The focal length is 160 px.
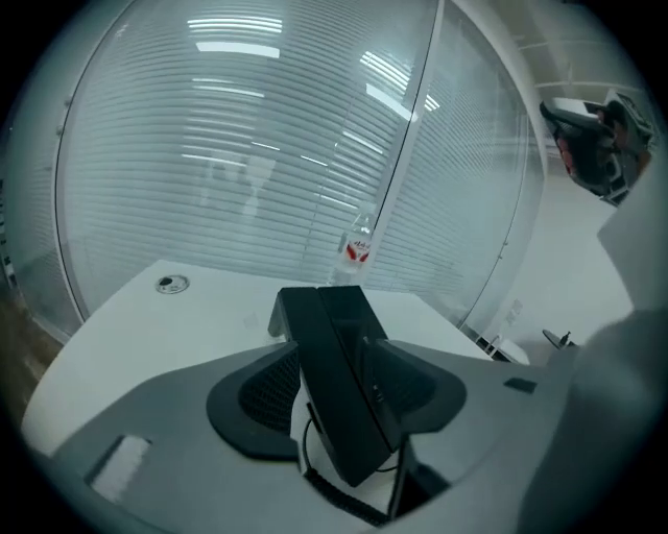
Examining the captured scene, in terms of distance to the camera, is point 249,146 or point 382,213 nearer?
point 249,146

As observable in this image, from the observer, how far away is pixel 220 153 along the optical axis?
0.253 meters

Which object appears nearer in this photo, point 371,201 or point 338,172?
point 338,172

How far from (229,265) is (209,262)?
5.2 centimetres

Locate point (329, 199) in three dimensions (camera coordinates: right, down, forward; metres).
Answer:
(-0.014, -0.167, 0.377)

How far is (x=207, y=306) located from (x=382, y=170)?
0.509m

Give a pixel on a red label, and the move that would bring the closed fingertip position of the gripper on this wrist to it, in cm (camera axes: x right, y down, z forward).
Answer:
(357, 250), offset (3.5, -8.3, 18.6)

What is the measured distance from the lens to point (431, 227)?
507 millimetres

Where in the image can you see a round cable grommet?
[171, 285]

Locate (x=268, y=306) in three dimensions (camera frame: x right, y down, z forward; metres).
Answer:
(-0.127, 0.077, 0.285)

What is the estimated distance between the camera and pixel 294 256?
40.4 cm

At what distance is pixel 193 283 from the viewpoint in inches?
10.08

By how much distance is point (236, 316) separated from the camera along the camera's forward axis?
231 mm

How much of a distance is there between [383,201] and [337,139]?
0.195 metres

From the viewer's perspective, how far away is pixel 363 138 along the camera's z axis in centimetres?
33.4

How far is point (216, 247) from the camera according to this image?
329 mm

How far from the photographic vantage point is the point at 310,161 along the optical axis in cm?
32.5

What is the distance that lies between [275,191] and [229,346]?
320mm

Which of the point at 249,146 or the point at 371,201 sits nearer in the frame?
the point at 249,146
